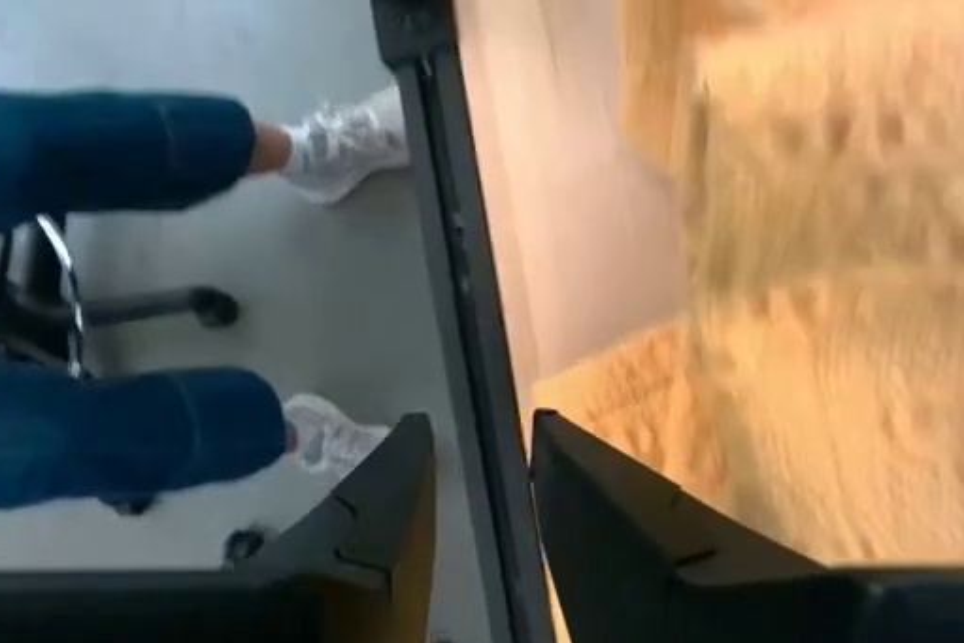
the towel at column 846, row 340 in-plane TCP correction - 5.0cm to the right, 2.5cm up
